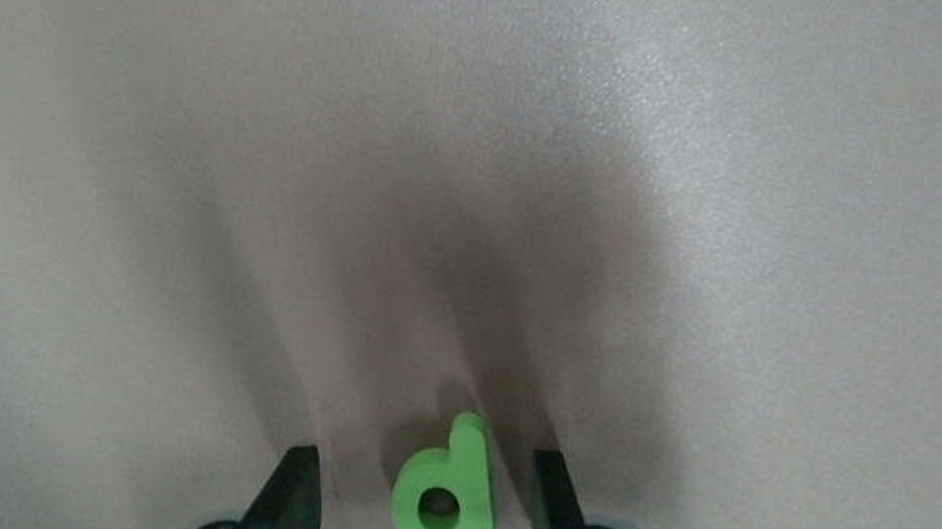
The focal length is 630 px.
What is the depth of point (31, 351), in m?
0.16
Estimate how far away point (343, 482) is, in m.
0.16
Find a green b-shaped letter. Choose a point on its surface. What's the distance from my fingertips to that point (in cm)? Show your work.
Where the fingertips would meet: pixel (429, 484), depth ≈ 16.4 cm
Green b-shaped letter: pixel (457, 471), depth ≈ 14.7 cm
Ahead = object depth - fingertip depth = 14.7 - 16.4 = -1.7 cm
Right of the fingertips ≈ 0.8 cm
Down from the fingertips ≈ -0.9 cm
Total distance = √(ahead² + right² + down²) = √((-1.7)² + 0.8² + (-0.9)²) = 2.1 cm
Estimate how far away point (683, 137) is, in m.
0.14
